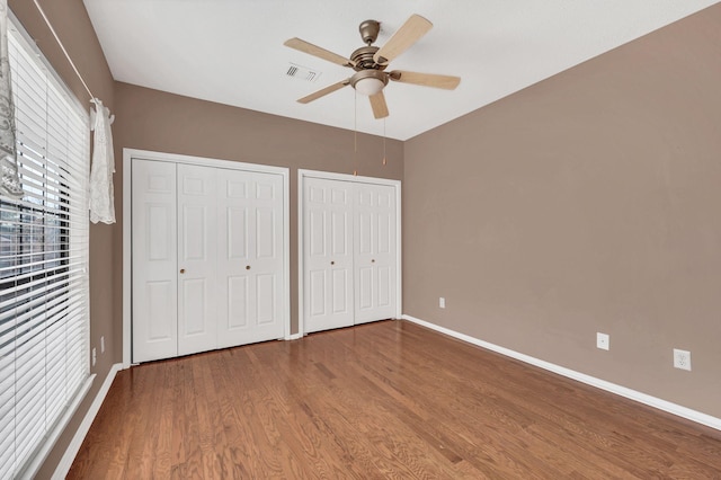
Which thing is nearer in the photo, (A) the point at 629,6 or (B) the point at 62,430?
(B) the point at 62,430

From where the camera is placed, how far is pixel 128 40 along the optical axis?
7.82 feet

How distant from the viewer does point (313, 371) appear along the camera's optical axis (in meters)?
2.91

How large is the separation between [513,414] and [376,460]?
1051 mm

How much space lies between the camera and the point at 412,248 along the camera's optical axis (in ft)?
15.2

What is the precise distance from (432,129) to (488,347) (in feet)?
9.05

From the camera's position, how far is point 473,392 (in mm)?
2521

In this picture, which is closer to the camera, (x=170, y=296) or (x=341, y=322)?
(x=170, y=296)

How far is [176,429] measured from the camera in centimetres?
204

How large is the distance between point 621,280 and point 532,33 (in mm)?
1955

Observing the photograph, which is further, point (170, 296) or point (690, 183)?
point (170, 296)

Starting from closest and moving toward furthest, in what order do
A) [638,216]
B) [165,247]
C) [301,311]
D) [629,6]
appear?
1. [629,6]
2. [638,216]
3. [165,247]
4. [301,311]

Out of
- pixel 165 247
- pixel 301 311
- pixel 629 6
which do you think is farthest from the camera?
pixel 301 311

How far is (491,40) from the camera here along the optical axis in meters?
2.40

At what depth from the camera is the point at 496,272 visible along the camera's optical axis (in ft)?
11.3

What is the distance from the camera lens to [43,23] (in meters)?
1.44

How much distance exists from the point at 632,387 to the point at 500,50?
274cm

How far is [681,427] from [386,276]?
3.13 metres

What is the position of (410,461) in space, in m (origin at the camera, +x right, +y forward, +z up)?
(0.27, 1.76, -1.19)

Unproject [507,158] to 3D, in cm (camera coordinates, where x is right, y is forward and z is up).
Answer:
(150, 334, 84)

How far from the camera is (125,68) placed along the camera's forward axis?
2.75 metres

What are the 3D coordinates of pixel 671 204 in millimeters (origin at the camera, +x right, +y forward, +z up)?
(2165, 2270, 247)

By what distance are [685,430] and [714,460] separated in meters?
0.28
